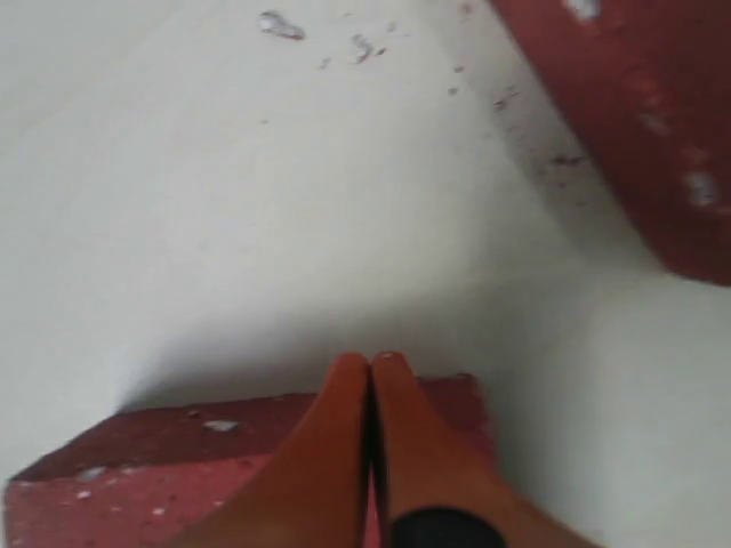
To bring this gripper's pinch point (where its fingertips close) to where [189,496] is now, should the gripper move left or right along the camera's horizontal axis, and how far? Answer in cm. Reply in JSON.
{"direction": "left", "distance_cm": 4.2}

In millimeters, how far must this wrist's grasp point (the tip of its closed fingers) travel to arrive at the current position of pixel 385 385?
22

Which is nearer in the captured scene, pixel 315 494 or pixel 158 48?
pixel 315 494

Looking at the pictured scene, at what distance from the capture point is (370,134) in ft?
0.594

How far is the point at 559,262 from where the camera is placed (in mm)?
178

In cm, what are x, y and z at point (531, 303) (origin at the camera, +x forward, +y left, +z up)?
(17.9, -5.3, -1.7)

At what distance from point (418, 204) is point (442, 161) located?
0.62 inches

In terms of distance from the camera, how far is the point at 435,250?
0.592 feet

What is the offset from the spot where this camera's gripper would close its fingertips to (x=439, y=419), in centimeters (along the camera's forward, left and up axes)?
(-3.1, -1.0, 0.5)

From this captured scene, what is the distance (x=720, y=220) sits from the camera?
128mm

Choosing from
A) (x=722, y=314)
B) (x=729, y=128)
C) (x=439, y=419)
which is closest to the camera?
(x=439, y=419)

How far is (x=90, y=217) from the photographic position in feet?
0.623

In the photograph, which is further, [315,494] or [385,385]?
[385,385]

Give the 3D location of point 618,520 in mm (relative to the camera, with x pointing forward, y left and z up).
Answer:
(180, -81, -86)

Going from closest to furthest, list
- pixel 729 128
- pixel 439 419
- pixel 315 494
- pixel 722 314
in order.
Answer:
pixel 315 494 < pixel 439 419 < pixel 729 128 < pixel 722 314

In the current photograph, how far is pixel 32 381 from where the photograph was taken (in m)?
0.192

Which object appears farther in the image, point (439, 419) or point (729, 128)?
point (729, 128)

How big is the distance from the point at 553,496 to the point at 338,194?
0.386 ft

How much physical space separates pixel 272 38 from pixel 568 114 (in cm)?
9.6

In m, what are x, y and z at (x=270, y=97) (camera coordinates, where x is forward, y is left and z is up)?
(0.184, 0.030, 0.049)

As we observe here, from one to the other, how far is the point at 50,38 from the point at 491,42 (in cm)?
14.6

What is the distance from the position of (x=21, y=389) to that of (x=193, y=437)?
81 millimetres

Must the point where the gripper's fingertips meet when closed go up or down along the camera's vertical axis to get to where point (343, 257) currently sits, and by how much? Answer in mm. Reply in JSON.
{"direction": "up", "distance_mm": 29}

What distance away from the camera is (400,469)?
75 millimetres

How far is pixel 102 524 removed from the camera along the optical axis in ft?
0.442

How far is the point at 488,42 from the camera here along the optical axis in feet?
0.580

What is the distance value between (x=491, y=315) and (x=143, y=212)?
119 mm
